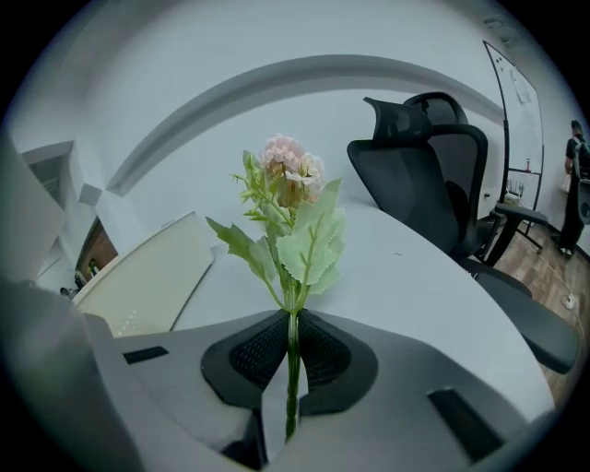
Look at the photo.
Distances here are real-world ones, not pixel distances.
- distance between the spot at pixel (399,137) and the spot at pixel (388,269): 0.459 m.
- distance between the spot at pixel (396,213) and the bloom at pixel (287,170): 0.392 m.
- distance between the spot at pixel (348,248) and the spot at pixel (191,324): 0.306 m.
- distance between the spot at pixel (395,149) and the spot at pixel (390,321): 0.525 m.
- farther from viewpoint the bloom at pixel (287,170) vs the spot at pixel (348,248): The spot at pixel (348,248).
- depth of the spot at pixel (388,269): 0.182 m.
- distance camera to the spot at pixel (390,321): 0.121 m.
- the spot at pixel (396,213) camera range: 0.357 m.
